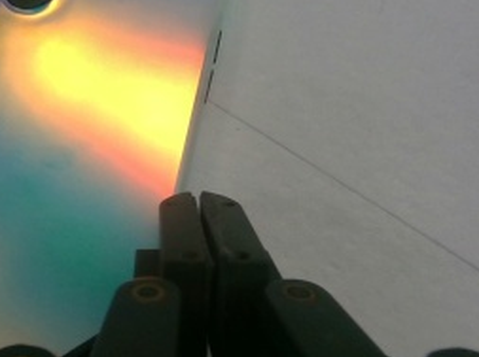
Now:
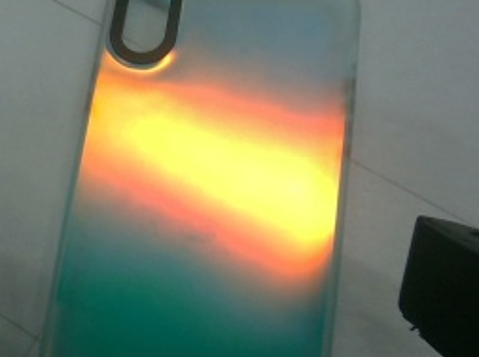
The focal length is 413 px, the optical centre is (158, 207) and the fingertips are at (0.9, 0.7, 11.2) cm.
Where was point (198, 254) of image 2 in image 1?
[53, 180]
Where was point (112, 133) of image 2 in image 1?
out of view
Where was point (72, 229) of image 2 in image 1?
out of view
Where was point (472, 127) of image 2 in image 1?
[341, 82]
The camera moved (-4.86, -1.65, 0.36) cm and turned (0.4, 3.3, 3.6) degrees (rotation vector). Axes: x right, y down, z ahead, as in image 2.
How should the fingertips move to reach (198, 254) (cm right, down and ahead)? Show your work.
Same point in image 1: (53, 180)
Lens distortion: small
Without the rotation = (53, 180) rotated by (-0.4, -3.3, -3.6) degrees = (26, 190)
Parallax in x = 26 − 198 = -172 px
Pixels from centre = 26 − 158 = -132 px
Depth = (focal length × move right − pixels from centre × move ahead) / parallax = (413 × (-4.86) − (-132) × 0.36) / (-172) = (-2007.18 − (-47.52)) / (-172) = -1959.66 / (-172) = 11.4 cm
Right of the camera = (x − centre x) × depth / focal length = (198 − 158) × 11.4 / 413 = 1.1 cm
Down from the camera = (y − centre y) × depth / focal length = (254 − 207) × 11.4 / 413 = 1.3 cm
From the fingertips = (right, down, depth) − fingertips = (1.1, 1.3, 11.4) − (0.9, 0.7, 11.2) = (0.2, 0.6, 0.2) cm
Between the fingers? yes
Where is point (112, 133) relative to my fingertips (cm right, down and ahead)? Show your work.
Same point in image 1: out of view, so can't triangulate
Estimated depth ≈ 12.5 cm
Right of the camera = (x − centre x) × depth / focal length = (112 − 158) × 12.5 / 413 = -1.4 cm
Down from the camera = (y − centre y) × depth / focal length = (133 − 207) × 12.5 / 413 = -2.2 cm
From the fingertips = (right, down, depth) − fingertips = (-1.4, -2.2, 12.5) − (0.9, 0.7, 11.2) = (-2.3, -2.9, 1.3) cm
Between the fingers? no
